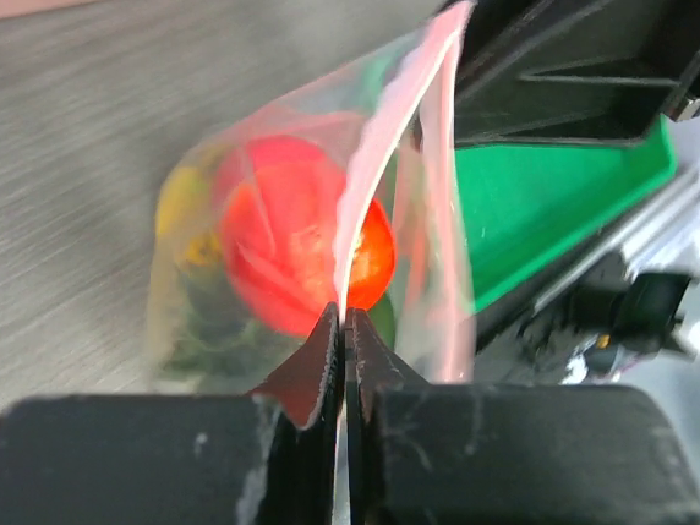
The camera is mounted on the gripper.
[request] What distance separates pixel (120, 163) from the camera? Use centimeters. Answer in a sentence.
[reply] The range from the camera to pixel (120, 163) is 38.2 cm.
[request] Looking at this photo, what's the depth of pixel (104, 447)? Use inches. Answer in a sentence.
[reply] In camera coordinates, pixel (104, 447) has a depth of 1.3 in.
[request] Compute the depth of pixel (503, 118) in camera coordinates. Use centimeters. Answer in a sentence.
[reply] Relative to the camera, pixel (503, 118) sits at a depth of 15.3 cm.
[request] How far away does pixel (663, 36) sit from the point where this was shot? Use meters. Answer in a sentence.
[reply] The distance between the lens and pixel (663, 36) is 0.142 m.
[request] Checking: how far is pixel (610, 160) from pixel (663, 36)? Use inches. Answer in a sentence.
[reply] The straight-line distance between pixel (610, 160) and pixel (663, 36) is 21.2 in.
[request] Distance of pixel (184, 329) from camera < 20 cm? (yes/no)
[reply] no
